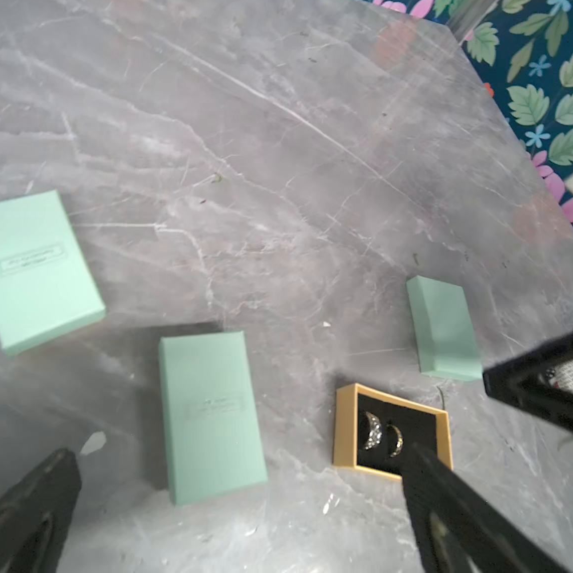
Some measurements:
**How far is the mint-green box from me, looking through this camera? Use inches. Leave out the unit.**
7

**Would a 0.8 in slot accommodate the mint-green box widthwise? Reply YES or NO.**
NO

